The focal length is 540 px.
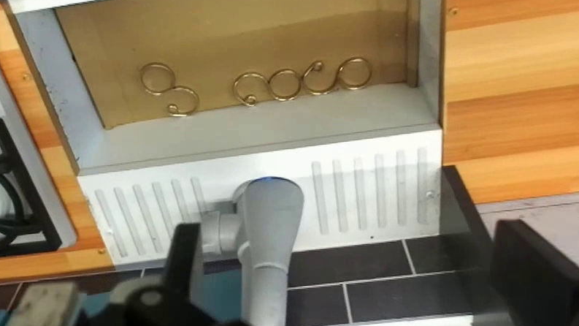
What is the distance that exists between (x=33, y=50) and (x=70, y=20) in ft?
0.207

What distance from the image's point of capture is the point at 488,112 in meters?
0.438

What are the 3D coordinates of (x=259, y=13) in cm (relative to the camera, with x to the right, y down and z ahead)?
(-2.8, -13.5, 49.1)

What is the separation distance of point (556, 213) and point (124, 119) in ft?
1.373

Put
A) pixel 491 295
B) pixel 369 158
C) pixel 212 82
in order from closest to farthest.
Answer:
pixel 491 295
pixel 369 158
pixel 212 82

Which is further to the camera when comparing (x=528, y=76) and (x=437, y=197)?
(x=437, y=197)

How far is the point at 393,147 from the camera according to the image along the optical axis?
1.509 ft

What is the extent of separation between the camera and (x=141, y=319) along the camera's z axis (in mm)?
104

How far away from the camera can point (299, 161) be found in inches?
18.54

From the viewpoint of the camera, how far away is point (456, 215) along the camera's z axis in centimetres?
43.3

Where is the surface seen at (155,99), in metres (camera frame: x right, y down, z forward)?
(-0.136, -0.065, 0.542)

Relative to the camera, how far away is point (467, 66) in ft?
1.357

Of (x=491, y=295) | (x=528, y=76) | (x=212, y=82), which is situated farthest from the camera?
(x=212, y=82)

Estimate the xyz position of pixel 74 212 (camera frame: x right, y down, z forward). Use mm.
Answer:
(-206, 47, 504)

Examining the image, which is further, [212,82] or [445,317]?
[212,82]

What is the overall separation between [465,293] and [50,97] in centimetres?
38.6

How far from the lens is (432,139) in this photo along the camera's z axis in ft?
1.492

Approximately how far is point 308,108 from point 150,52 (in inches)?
6.34

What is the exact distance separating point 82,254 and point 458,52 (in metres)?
0.396

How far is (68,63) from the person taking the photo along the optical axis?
0.498 m

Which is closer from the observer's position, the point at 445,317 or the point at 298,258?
the point at 445,317

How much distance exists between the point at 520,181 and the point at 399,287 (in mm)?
140

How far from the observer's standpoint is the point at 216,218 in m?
0.455
